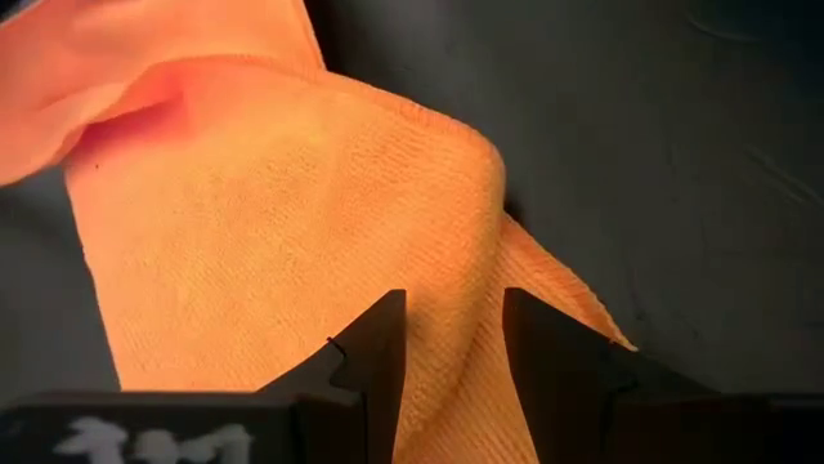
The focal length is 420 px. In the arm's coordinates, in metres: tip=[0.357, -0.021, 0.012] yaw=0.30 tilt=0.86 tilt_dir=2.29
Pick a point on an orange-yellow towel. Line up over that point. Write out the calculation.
Orange-yellow towel: at (281, 193)
Spot straight below the gripper: (458, 308)
Offset right in the image ≈ -0.063 m
Offset up in the image ≈ 0.047 m
Image right, in the arm's axes = (cos(yaw), sin(yaw)) = (cos(0.30), sin(0.30)) = (0.955, 0.296)
Image up, in the arm's axes = (-sin(yaw), cos(yaw)) = (-0.296, 0.955)
Move = offset right × image right + offset up × image up = -0.063 × (0.955, 0.296) + 0.047 × (-0.296, 0.955) = (-0.074, 0.026) m
Goal = tip + move = (0.357, -0.021) + (-0.074, 0.026) = (0.283, 0.005) m
Length of the move = √((-0.074)² + 0.026²) = 0.078 m
Lined up before moving (within 0.02 m)? 0.078 ≥ 0.02, so no
